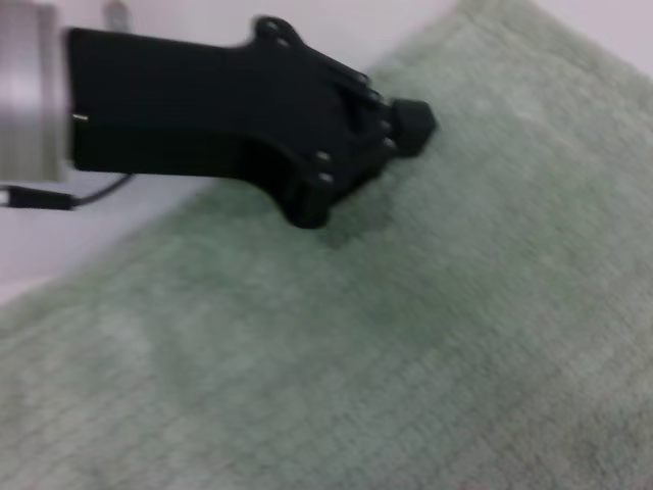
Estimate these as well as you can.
The front-to-back separation from the surface at (114, 112) back to the surface at (98, 183) is 8.1 cm.
The front-to-back separation from the surface at (284, 469) back to the surface at (53, 216) is 5.1 cm.
From the viewpoint of this photo, the surface at (366, 227) is 23.7 cm away.
The z-distance from the camera to the surface at (396, 303) is 22.2 cm.
The distance from the camera to the surface at (67, 219) is 24.9 cm.
